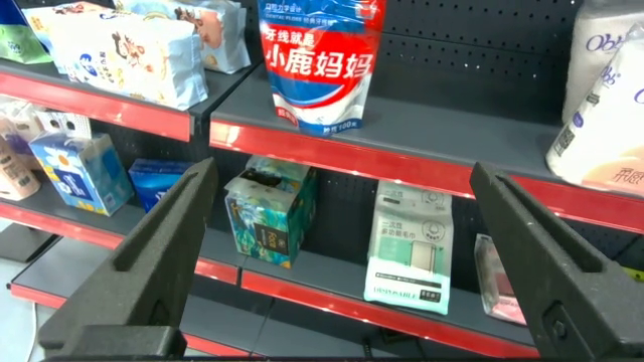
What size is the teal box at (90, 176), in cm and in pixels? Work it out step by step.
Actual size: about 19.8 cm
Opposite edges: (64, 134), (113, 211)
Size in the image = sqrt((113 - 64)^2 + (211 - 134)^2) = 91 px
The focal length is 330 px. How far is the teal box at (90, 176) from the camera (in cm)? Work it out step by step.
Depth = focal length * actual size / size in the image = 330 * 19.8 / 91 = 71.8 cm
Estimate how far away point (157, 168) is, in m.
0.727
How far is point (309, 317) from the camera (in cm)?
97.6
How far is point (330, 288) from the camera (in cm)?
69.5
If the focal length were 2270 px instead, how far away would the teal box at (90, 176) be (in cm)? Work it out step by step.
Depth = focal length * actual size / size in the image = 2270 * 19.8 / 91 = 493.9 cm
